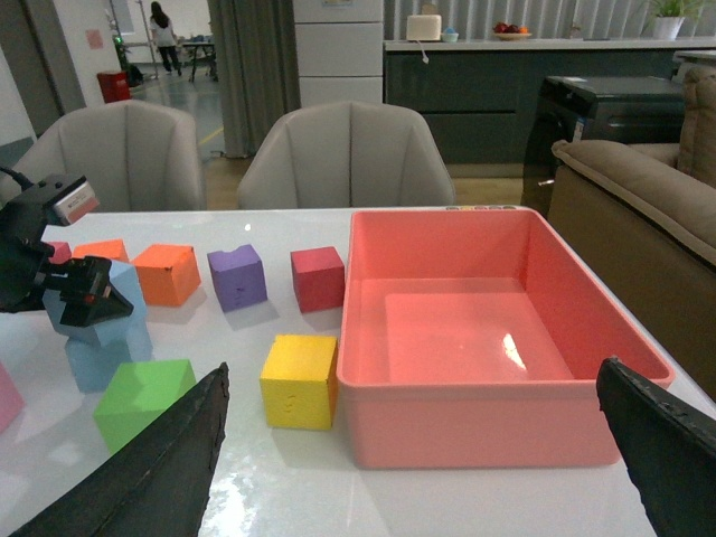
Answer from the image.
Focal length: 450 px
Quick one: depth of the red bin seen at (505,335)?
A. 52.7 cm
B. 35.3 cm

A

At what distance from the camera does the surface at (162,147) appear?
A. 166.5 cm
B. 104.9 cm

B

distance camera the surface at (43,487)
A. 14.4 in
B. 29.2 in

A

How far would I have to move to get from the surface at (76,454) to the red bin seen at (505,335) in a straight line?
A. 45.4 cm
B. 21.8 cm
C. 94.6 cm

A

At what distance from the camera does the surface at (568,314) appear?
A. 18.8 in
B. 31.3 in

A

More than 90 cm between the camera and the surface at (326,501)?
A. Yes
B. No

B

